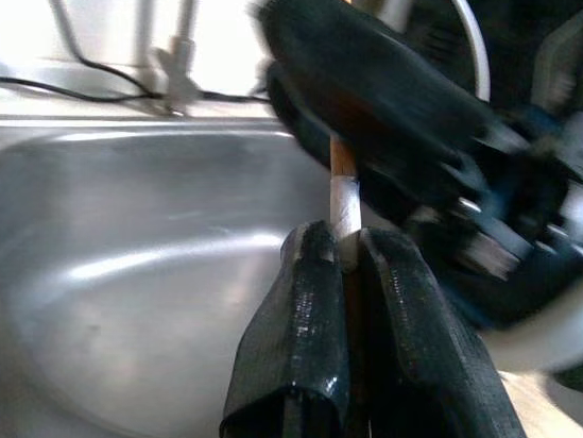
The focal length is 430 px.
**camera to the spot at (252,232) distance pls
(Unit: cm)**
65.5

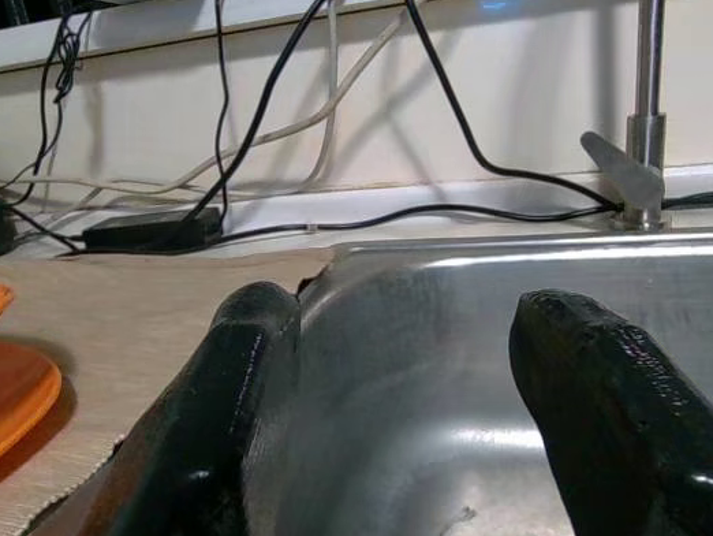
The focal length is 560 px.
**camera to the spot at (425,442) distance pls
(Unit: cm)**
45.3

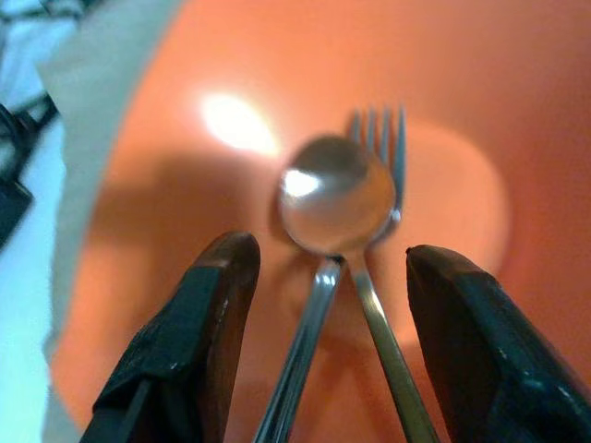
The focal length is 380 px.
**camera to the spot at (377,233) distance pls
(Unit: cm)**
13.8

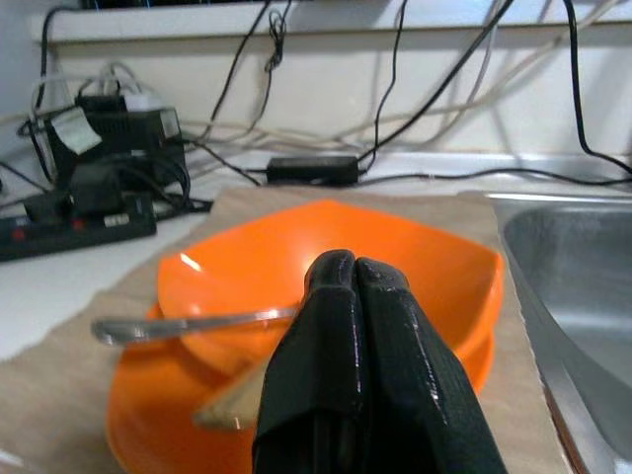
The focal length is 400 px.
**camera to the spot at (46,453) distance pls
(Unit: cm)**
19.8

